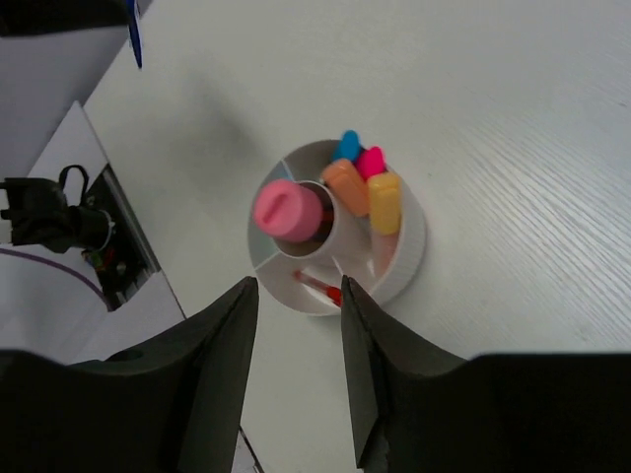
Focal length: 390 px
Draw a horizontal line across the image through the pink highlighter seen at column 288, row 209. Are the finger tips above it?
no
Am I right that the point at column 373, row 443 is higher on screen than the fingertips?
no
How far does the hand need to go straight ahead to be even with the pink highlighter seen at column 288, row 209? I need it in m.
0.103
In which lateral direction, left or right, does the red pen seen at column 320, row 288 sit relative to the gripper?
right
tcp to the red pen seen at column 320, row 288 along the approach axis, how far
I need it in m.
0.104
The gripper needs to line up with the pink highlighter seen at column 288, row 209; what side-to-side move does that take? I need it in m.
left: 0.013
